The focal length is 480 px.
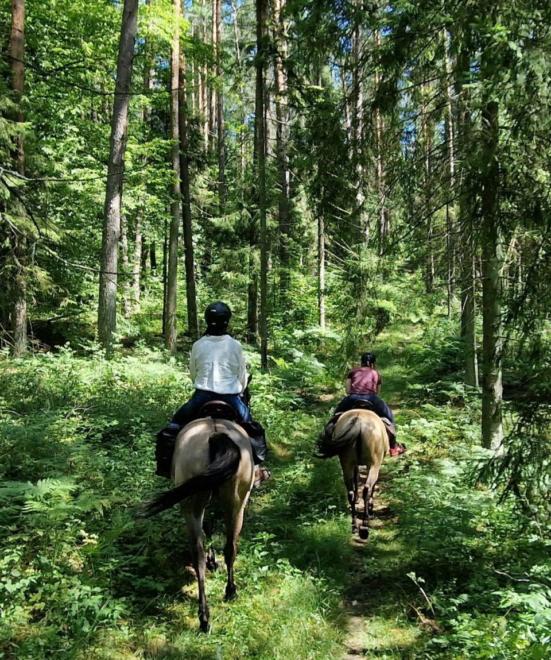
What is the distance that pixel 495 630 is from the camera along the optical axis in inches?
136

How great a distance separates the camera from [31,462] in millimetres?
5676

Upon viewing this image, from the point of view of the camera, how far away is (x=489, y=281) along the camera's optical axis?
698cm

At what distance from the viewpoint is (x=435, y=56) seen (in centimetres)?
598

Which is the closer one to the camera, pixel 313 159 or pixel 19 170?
pixel 313 159

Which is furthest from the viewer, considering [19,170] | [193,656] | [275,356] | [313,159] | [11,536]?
[275,356]

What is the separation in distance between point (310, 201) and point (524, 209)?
12.6 ft

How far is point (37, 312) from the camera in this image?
693 inches

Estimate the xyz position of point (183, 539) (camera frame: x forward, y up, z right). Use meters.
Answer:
(5.20, -2.26, -0.99)

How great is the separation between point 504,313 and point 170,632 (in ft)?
13.0

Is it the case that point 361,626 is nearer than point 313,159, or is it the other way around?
point 361,626

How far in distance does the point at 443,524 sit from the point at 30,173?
44.2 feet

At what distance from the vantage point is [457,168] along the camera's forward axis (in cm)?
633

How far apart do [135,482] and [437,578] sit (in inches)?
142

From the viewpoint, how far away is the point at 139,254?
23.6m

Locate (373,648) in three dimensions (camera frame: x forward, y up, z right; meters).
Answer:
(3.83, -2.53, 0.78)

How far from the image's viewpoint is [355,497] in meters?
6.28

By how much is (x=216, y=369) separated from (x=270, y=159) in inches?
634

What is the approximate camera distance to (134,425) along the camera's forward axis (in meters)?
7.67

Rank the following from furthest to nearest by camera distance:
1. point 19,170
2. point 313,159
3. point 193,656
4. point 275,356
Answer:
1. point 275,356
2. point 19,170
3. point 313,159
4. point 193,656

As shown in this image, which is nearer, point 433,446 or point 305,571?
point 305,571

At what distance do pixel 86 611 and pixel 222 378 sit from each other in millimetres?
2315

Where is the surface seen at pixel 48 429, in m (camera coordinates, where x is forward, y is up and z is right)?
(6.59, -1.36, -3.11)
